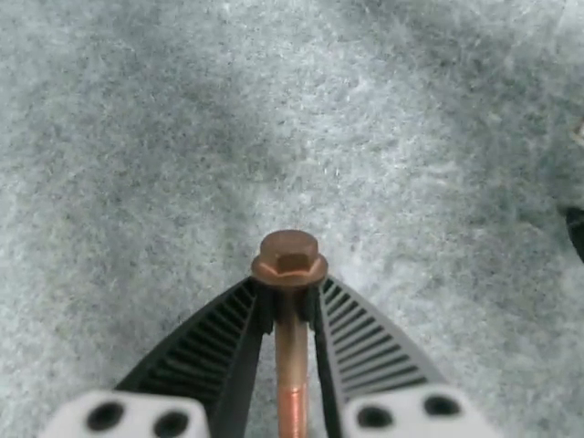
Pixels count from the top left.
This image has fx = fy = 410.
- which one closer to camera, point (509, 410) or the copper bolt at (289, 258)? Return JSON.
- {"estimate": "copper bolt at (289, 258)"}
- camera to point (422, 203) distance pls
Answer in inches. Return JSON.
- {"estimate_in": 7.7}
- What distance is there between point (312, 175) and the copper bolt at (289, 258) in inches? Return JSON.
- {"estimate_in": 3.5}
